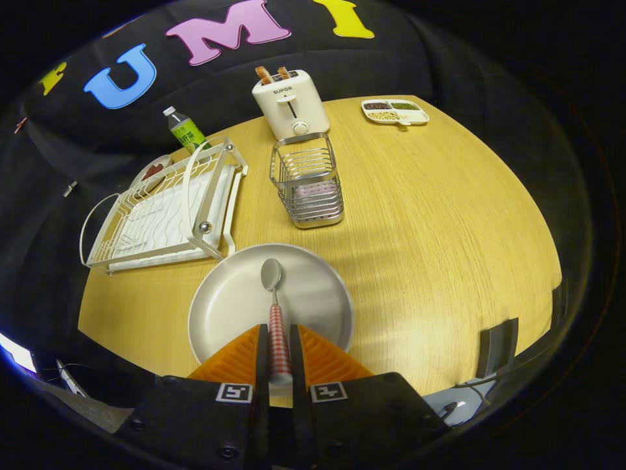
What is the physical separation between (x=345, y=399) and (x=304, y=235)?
0.755ft

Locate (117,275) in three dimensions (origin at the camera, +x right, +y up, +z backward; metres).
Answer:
(-0.438, -0.102, -0.325)

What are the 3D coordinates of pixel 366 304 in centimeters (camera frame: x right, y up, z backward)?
(5.6, -8.0, -20.4)

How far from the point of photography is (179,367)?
191 mm

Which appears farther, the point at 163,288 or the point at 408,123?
the point at 408,123

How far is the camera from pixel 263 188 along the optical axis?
349 millimetres

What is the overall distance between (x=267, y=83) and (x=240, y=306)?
45.3cm

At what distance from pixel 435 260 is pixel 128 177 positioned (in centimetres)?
115.0

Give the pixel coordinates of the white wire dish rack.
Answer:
[165,212]

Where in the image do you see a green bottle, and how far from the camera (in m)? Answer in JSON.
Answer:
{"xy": [187, 130], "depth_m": 0.379}

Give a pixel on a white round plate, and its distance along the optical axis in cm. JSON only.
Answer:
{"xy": [243, 300], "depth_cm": 22.9}

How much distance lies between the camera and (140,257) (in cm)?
25.3

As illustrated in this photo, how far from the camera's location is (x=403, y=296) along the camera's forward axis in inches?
7.81

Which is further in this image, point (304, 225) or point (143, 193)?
point (143, 193)

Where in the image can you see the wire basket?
(308,183)

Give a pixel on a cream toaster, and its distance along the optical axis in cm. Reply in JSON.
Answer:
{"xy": [290, 104], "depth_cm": 31.7}

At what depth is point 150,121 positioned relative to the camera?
496 mm

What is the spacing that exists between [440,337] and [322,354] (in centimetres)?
14.4

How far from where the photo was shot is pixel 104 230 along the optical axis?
33.3 cm

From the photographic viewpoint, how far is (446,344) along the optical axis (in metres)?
0.153

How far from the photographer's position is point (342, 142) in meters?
0.376

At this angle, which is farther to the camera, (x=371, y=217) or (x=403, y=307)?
(x=371, y=217)

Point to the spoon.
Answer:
[276, 307]
